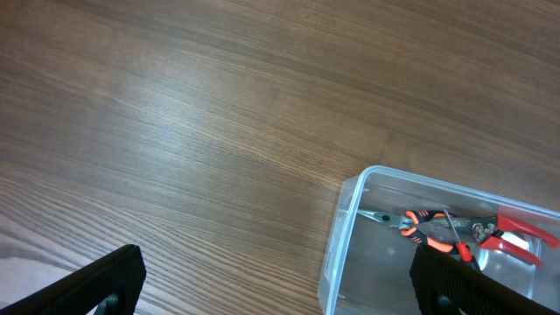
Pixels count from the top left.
Operator: Estimate the distance between the camera and the spot at (276,90). Give it in m.
Robot: 0.386 m
Operator: Range to the spot at (255,264) (m)?
Robot: 0.361 m
Operator: Tell me how far into the scene the spot at (223,274) sits, measured from the camera. Give it in m.
Robot: 0.357 m
Operator: depth of the spot at (335,24)
Give it in m.
Robot: 0.402 m
Operator: Depth to the spot at (175,123), please. Give it in m.
Robot: 0.372 m
Operator: Based on this photo, what's the distance between the spot at (255,264) and the spot at (276,90) (m)?
Robot: 0.230 m
